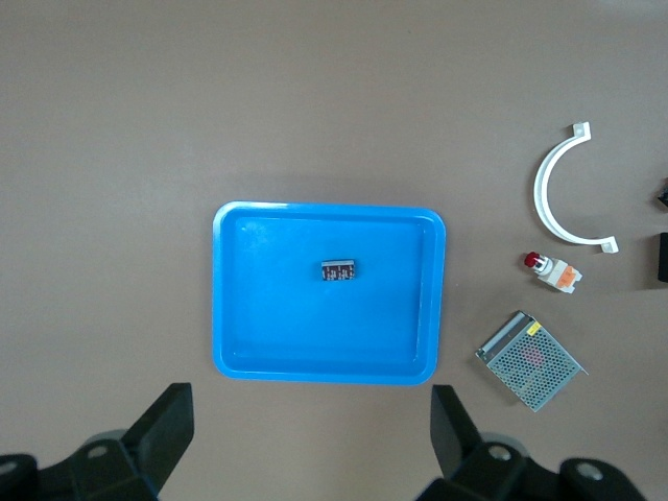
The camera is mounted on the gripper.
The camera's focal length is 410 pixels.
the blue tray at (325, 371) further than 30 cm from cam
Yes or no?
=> yes
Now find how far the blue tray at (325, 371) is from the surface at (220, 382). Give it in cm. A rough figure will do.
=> ~17 cm
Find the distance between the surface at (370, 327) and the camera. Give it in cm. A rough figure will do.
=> Roughly 62 cm from the viewpoint.
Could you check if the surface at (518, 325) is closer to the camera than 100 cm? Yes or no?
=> yes
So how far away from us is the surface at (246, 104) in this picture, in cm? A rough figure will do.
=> It's roughly 59 cm from the lens.
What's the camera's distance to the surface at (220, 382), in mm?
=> Maybe 631 mm.
